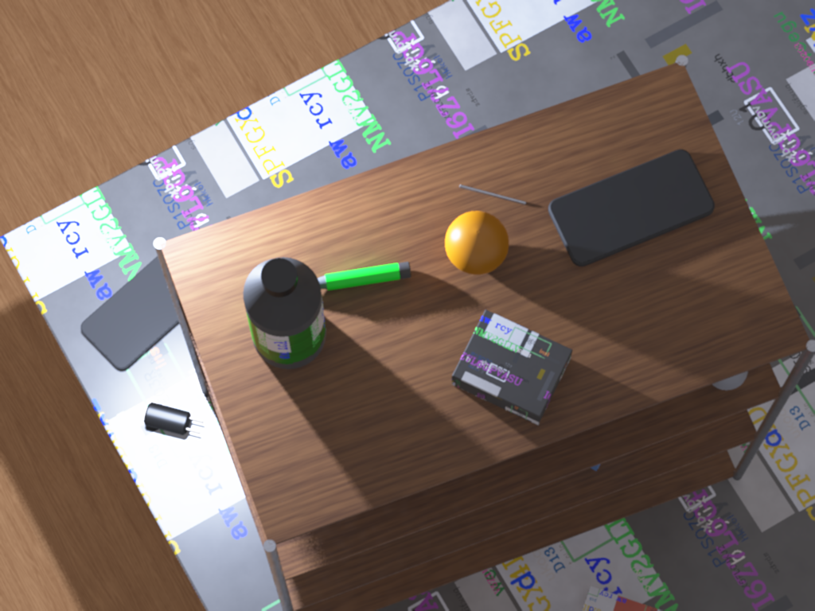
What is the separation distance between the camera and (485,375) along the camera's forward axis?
191.6 centimetres

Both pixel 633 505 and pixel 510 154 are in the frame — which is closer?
pixel 510 154

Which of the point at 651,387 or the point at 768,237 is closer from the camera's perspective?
the point at 651,387

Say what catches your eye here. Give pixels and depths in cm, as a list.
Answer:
- box [511,367]: 191.8 cm

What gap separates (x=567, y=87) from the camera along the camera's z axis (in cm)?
255.0

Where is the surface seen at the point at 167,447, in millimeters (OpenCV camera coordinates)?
(-263, 156, 2415)

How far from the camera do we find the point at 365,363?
6.391 ft

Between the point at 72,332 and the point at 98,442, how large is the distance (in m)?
0.674

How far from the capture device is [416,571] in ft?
7.761

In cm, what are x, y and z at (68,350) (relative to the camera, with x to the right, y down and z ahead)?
(-37.7, 5.0, 245.0)

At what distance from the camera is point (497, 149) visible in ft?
6.603

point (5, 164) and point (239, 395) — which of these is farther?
point (5, 164)

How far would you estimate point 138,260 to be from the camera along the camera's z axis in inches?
97.78

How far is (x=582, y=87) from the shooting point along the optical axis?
8.366 feet

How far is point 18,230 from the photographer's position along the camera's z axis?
98.25 inches

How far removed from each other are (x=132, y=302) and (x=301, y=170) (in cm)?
24.7

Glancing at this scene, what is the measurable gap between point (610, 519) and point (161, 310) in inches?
21.59

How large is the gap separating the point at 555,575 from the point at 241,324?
581 millimetres
